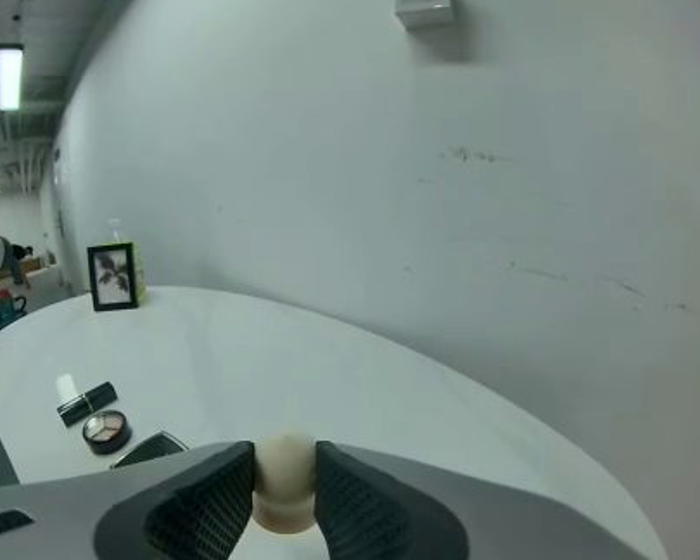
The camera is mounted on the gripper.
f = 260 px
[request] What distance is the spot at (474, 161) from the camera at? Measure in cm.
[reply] That's 39.2cm.
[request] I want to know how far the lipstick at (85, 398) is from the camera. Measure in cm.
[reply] Depth: 18.3cm.
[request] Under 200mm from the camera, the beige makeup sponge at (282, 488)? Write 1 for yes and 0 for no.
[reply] 1
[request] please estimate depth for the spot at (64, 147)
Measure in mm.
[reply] The spot at (64, 147) sits about 1765mm away.
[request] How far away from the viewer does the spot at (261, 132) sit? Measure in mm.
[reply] Estimated at 554mm.
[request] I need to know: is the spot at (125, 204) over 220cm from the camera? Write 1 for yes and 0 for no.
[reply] 0
